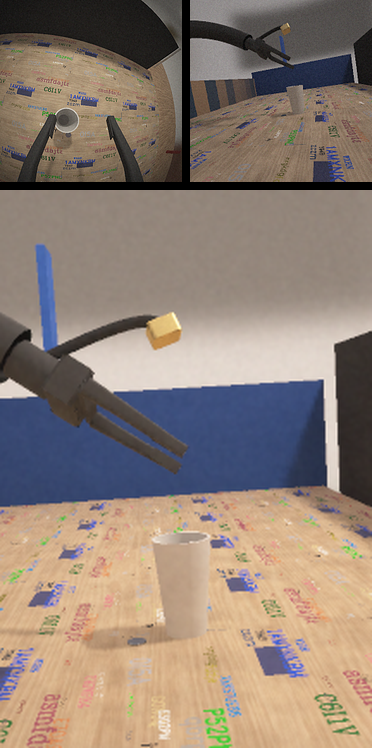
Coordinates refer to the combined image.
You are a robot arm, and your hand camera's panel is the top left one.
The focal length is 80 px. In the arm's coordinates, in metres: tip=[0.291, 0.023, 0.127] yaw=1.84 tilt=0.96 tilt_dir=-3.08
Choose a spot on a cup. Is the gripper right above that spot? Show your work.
Cup: pixel (66, 120)
Where the gripper would land, going straight down: (67, 118)
Gap right in the image ~ -0.004 m
Gap up in the image ~ -0.005 m
Image right, in the arm's axes = (cos(yaw), sin(yaw)) = (cos(1.84), sin(1.84)) = (-0.266, 0.964)
Image up, in the arm's axes = (-sin(yaw), cos(yaw)) = (-0.964, -0.266)
Move = gap right * image right + gap up * image up = -0.004 * (-0.266, 0.964) + (-0.005) * (-0.964, -0.266) = (0.006, -0.003) m
Target = tip + move = (0.291, 0.023) + (0.006, -0.003) = (0.297, 0.020) m
Distance to move = sqrt(0.006**2 + (-0.003)**2) = 0.007 m
Lined up (within 0.02 m)? 0.007 < 0.02, so yes
